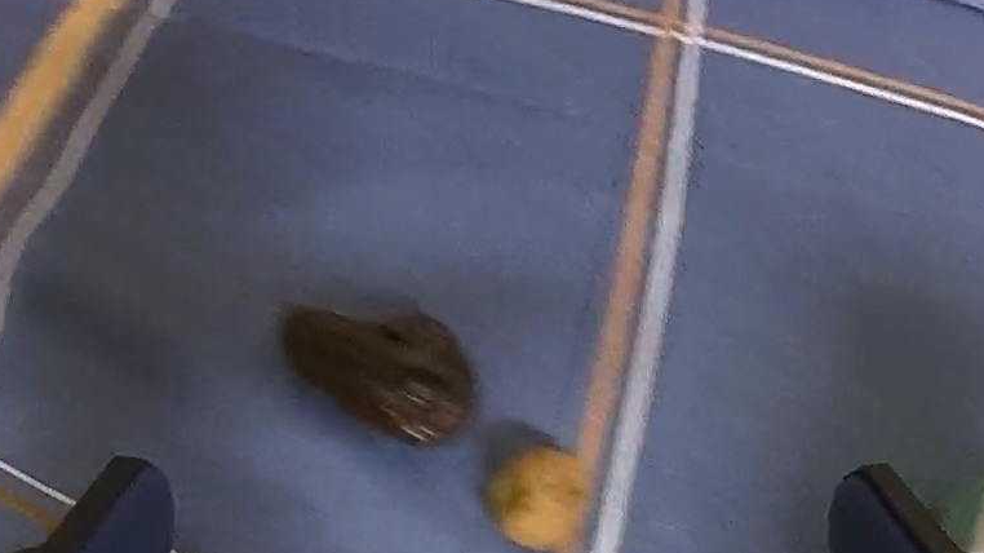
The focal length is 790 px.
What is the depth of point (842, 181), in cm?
24.6
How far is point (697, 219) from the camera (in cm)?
23.8
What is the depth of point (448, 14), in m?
0.281
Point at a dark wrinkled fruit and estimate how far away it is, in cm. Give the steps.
Pixel: (398, 374)
Edge pixels: (375, 428), (379, 319)
Apparent span = sqrt((379 - 375)**2 + (428 - 319)**2) = 109 px
True span ~ 2.7 cm
Depth = focal length * true span / apparent span = 790 * 2.7 / 109 = 19.6 cm
